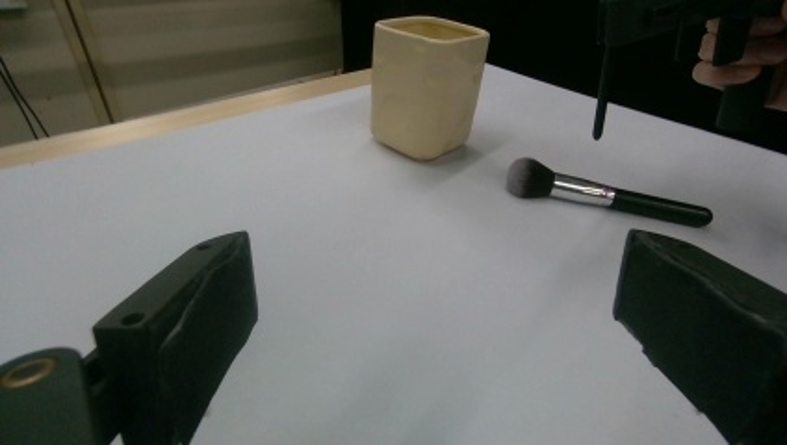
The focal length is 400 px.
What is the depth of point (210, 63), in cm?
143.7
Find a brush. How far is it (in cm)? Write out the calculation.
Pixel: (533, 180)
Edge pixels: (507, 175), (705, 207)
Span in pixels = sqrt((705 - 507)^2 + (207 - 175)^2) = 201 px
Real span: about 16.0 cm
Depth = focal length * real span / span in pixels = 400 * 16.0 / 201 = 31.8 cm
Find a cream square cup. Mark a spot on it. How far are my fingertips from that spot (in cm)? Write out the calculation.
Where the fingertips would meet: pixel (428, 249), depth: about 11.4 cm
Cream square cup: pixel (429, 49), depth: about 31.1 cm
Ahead = object depth - fingertip depth = 31.1 - 11.4 = 19.7 cm
Right of the fingertips: about 1.8 cm
Down from the fingertips: about -14.2 cm
Total distance = sqrt(ahead^2 + right^2 + down^2) = sqrt(19.7^2 + 1.8^2 + (-14.2)^2) = 24.4 cm
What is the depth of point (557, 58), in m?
0.91
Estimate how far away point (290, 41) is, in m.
1.61
